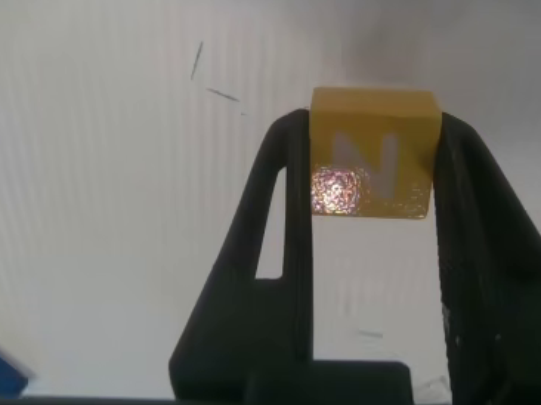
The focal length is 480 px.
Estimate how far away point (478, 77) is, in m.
0.148
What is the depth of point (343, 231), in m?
0.178
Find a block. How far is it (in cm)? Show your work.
Position in the image: (373, 124)
Opposite edges: (371, 217), (377, 90)
Apparent size = √((377 − 371)² + (217 − 90)²) = 127 px
Actual size ≈ 3.2 cm
Depth = focal length × actual size ÷ apparent size = 480 × 3.2 ÷ 127 = 12.1 cm
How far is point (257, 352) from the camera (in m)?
0.068
